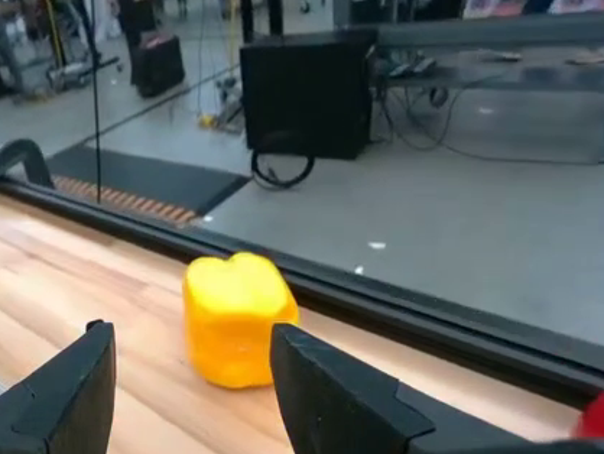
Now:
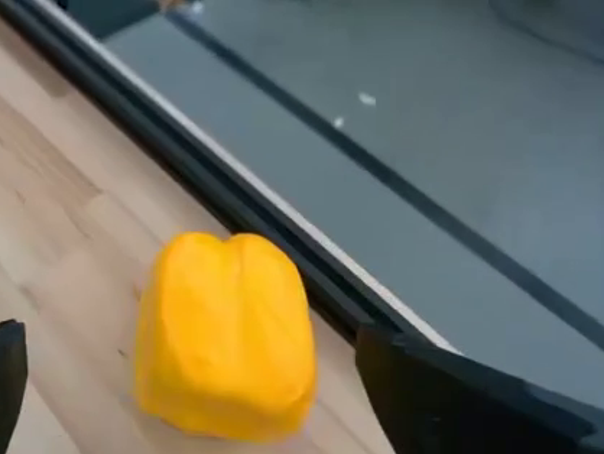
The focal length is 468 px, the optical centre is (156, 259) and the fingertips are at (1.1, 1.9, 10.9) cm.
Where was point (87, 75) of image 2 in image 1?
[125, 227]
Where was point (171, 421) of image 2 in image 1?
[220, 382]
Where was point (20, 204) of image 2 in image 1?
[97, 303]
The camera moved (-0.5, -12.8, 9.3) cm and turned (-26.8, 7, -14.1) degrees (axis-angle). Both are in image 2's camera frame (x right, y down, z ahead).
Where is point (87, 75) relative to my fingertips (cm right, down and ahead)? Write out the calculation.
Same point in image 1: (125, 227)
Lens distortion: small
With the camera's turn undone = (125, 227) rotated by (26.8, -7, 14.1) degrees = (97, -36)
Parallax in y = -36 - 75 = -111 px
Pixels from centre = -36 - 259 = -295 px
Depth = (focal length × move down - pixels from centre × move ahead) / parallax = (468 × (-12.8) - (-295) × 9.3) / (-111) = (-5990.4 - (-2743.5)) / (-111) = -3246.9 / (-111) = 29.3 cm
Right of the camera = (x - centre x) × depth / focal length = (87 - 156) × 29.3 / 468 = -4.3 cm
Down from the camera = (y - centre y) × depth / focal length = (75 - 259) × 29.3 / 468 = -11.5 cm
From the fingertips = (right, down, depth) - fingertips = (-4.3, -11.5, 29.3) - (1.1, 1.9, 10.9) = (-5.4, -13.4, 18.4) cm
Would the fingertips close on that exact spot? no
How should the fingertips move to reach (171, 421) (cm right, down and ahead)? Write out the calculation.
Same point in image 1: (220, 382)
Lens distortion: small
With the camera's turn undone = (220, 382) rotated by (26.8, -7, 14.1) degrees = (157, 165)
Parallax in y = 165 - 421 = -256 px
Pixels from centre = 165 - 259 = -94 px
Depth = (focal length × move down - pixels from centre × move ahead) / parallax = (468 × (-12.8) - (-94) × 9.3) / (-256) = (-5990.4 - (-874.2)) / (-256) = -5116.2 / (-256) = 20.0 cm
Right of the camera = (x - centre x) × depth / focal length = (171 - 156) × 20.0 / 468 = 0.6 cm
Down from the camera = (y - centre y) × depth / focal length = (421 - 259) × 20.0 / 468 = 6.9 cm
From the fingertips = (right, down, depth) - fingertips = (0.6, 6.9, 20.0) - (1.1, 1.9, 10.9) = (-0.5, 5.0, 9.1) cm
Would the fingertips close on that exact spot? no
